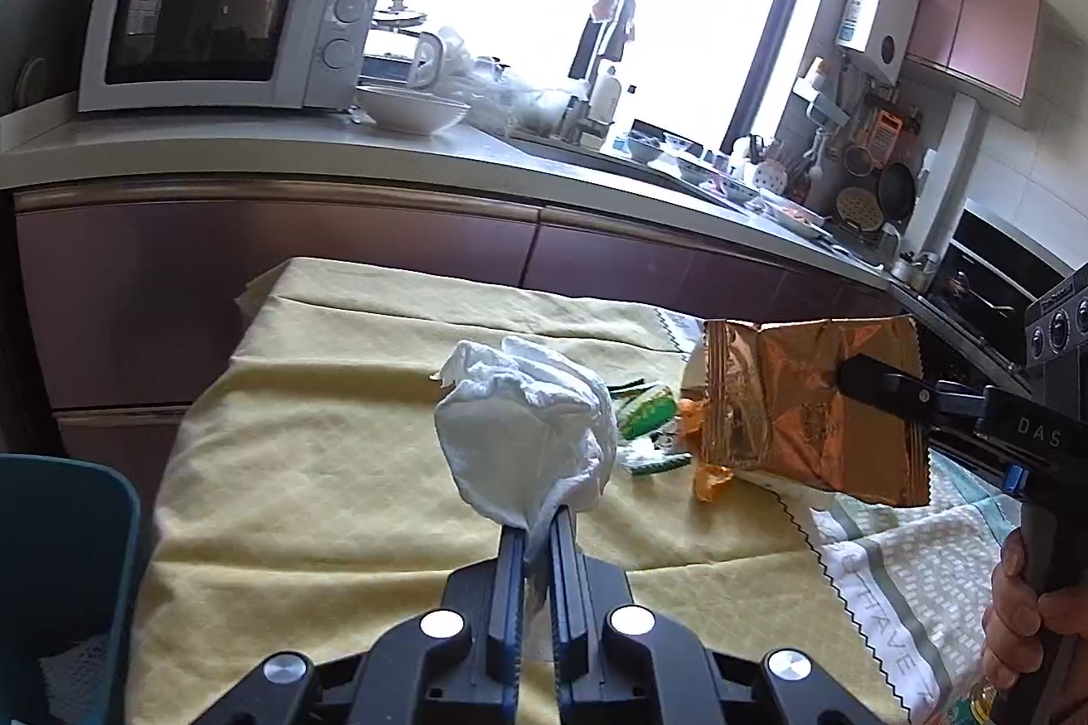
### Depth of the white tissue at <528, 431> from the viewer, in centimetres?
About 12.3 centimetres from the camera.

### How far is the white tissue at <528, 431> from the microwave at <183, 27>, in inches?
My estimate is 30.8 inches.

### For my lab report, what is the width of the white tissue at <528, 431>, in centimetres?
Maybe 5.5 centimetres.

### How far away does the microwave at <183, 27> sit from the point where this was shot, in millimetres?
Estimated at 445 millimetres.

